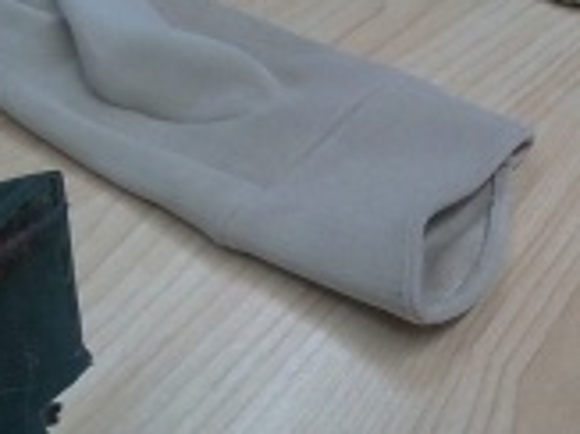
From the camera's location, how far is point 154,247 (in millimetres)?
203

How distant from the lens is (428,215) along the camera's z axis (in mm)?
183

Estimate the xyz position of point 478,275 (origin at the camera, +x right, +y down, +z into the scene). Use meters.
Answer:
(0.046, 0.014, 0.183)

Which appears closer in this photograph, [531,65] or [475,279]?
[475,279]

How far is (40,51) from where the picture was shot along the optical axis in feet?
0.858

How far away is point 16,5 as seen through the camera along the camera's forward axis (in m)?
0.264

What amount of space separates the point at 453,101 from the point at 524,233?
0.047 m

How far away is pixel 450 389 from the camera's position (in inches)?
6.56

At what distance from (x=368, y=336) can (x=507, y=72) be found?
0.123 metres

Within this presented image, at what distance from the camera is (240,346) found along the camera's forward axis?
178 millimetres

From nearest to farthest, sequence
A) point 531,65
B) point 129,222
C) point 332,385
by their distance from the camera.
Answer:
point 332,385
point 129,222
point 531,65

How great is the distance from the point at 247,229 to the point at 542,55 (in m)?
0.135

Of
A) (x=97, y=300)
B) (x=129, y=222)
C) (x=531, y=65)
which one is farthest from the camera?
(x=531, y=65)

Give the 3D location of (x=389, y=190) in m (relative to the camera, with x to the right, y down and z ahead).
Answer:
(0.026, -0.007, 0.199)

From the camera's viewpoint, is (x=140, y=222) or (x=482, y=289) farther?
(x=140, y=222)

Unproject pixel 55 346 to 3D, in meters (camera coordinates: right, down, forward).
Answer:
(-0.026, 0.014, 0.090)

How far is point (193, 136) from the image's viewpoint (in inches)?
9.04

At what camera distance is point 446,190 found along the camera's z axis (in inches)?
7.67

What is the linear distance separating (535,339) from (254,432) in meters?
0.067

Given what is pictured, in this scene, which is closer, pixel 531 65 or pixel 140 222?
pixel 140 222

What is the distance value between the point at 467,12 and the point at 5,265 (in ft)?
0.803

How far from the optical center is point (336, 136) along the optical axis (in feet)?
0.724

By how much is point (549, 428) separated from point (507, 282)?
0.041m
